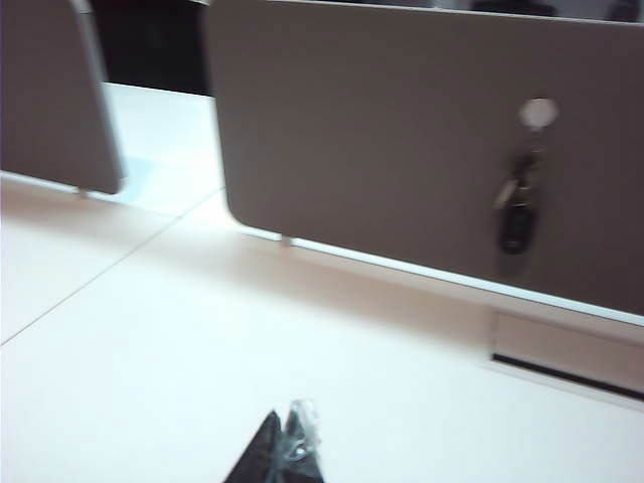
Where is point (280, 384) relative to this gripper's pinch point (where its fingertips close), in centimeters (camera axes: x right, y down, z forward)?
(-4.1, 11.5, 38.6)

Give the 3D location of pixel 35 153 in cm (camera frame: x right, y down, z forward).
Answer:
(-50.4, -15.0, 79.4)

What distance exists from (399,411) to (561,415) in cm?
16.3

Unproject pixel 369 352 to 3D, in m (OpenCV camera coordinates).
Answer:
(0.048, 0.130, 0.528)

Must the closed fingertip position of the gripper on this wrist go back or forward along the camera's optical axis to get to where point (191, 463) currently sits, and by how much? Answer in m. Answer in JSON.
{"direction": "forward", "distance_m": 0.308}

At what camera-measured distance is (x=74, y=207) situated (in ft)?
2.642

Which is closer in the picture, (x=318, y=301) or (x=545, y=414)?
(x=545, y=414)

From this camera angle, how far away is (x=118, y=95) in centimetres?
145.5

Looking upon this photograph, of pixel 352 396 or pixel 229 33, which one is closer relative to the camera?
pixel 352 396

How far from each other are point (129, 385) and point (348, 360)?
233 millimetres

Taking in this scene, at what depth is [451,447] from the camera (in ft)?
1.401

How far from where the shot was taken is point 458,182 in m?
0.567

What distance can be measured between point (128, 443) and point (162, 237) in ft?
1.220

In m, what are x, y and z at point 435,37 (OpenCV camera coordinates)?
(0.116, -0.218, 0.496)

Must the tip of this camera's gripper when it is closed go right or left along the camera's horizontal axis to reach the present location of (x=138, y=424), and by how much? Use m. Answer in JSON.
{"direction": "left", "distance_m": 0.170}

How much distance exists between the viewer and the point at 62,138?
75.4 centimetres

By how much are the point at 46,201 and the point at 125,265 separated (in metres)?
0.284

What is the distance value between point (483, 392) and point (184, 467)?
302 millimetres

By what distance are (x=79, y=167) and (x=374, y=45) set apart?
546 mm

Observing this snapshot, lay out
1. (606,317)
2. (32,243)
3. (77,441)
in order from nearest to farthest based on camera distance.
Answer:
(77,441)
(606,317)
(32,243)

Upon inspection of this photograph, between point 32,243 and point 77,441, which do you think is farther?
point 32,243

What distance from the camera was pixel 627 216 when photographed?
517mm

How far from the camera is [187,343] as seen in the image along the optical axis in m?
0.531

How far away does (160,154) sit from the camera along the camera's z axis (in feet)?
3.407

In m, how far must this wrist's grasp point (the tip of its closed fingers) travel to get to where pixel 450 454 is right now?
0.381

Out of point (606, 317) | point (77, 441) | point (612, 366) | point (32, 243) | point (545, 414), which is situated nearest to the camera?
point (77, 441)

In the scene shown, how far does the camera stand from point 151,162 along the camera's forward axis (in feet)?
3.266
